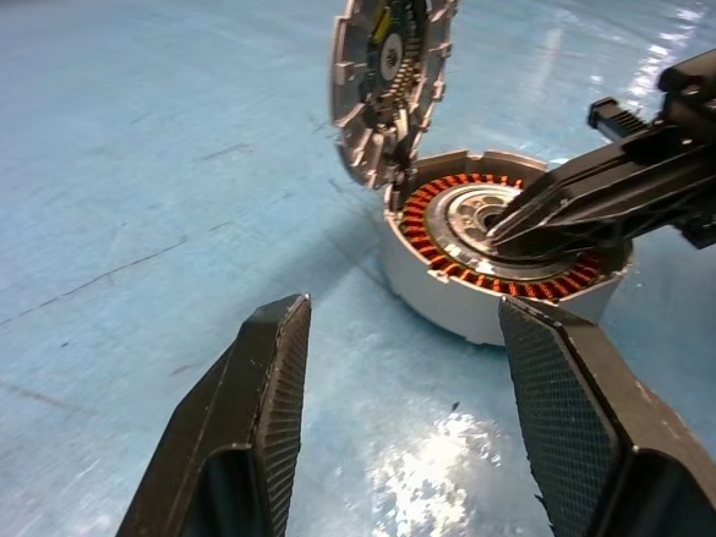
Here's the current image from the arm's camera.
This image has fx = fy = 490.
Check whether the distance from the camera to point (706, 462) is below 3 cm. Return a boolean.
False
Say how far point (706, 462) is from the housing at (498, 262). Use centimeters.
~12 cm
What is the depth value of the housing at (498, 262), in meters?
~0.17 m
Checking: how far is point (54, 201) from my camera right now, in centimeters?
~22 cm
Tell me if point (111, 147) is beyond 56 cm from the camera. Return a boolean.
False
